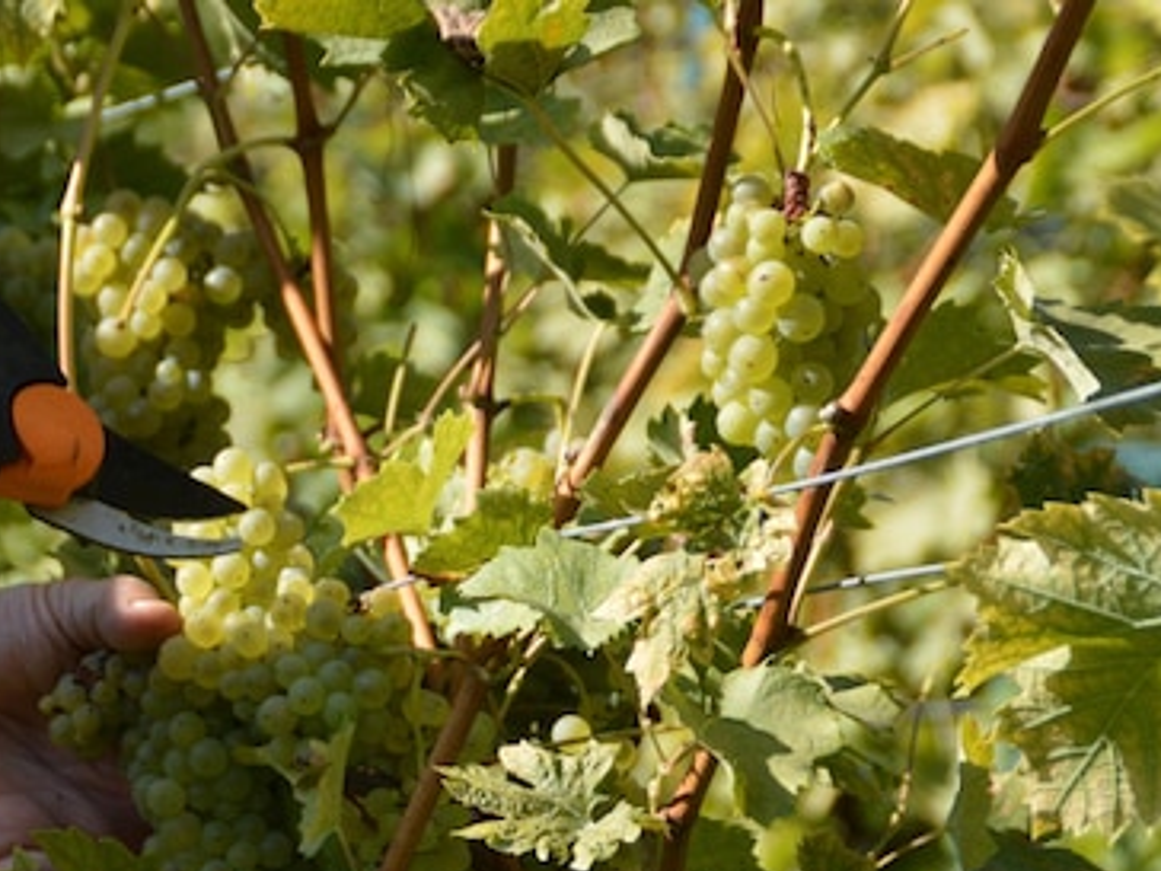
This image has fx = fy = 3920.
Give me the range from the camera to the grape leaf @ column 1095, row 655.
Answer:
95.5 cm.
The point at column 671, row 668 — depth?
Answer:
99.2 cm.
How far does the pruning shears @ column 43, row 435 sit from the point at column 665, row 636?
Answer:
22.0 cm.
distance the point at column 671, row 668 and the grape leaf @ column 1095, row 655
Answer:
10.7 cm.
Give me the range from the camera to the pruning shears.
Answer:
112.1 cm.
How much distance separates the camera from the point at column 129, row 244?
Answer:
124.7 cm.
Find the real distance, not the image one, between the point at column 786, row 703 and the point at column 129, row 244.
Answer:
34.2 cm.
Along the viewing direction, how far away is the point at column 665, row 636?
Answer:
99.0 cm.
